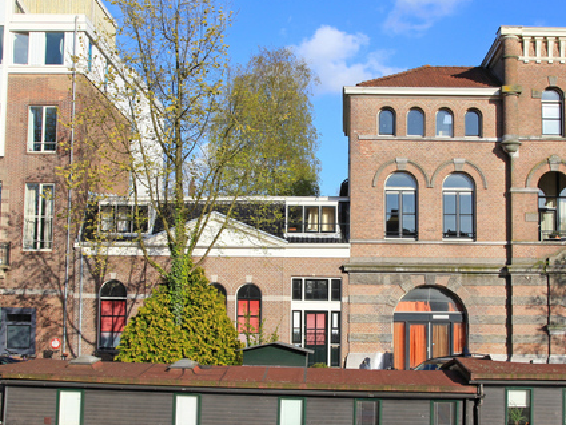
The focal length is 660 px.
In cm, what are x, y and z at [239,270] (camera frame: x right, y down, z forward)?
(-180, 245, 2798)

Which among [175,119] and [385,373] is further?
[175,119]

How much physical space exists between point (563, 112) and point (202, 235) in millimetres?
16330

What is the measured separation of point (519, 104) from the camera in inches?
1111

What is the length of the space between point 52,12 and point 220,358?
21.4 m

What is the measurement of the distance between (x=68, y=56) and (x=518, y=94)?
64.1ft

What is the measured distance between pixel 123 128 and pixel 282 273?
9.30m

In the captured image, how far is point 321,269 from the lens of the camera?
27.9 meters

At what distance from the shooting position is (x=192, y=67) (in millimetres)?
22356

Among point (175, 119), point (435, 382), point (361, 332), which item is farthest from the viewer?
point (361, 332)

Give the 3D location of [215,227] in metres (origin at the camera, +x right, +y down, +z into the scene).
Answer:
(-2.78, 0.66, 27.85)

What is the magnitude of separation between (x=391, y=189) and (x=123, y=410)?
16.1m

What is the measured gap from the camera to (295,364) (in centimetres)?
2046

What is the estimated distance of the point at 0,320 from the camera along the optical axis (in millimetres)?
28634

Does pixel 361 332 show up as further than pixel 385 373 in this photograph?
Yes

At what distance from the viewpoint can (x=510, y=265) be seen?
2717 cm

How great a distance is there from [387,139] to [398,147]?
22.7 inches

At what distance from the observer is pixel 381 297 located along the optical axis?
27.5 metres

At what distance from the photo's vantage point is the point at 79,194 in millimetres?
28976

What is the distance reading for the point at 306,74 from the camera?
41.8 metres

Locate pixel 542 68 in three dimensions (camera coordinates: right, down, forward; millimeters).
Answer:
(11192, -6173, 28344)

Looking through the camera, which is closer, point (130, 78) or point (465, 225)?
point (130, 78)

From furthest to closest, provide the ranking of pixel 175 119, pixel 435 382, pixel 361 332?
pixel 361 332 > pixel 175 119 > pixel 435 382
